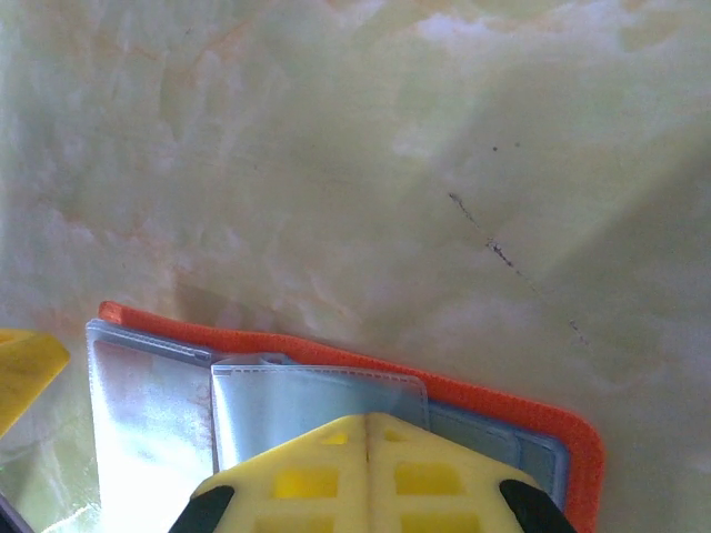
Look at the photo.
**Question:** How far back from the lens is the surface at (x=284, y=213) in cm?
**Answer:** 11 centimeters

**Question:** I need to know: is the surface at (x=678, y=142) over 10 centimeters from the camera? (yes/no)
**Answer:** no

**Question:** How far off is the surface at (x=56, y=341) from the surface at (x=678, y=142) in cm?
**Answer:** 18 centimeters

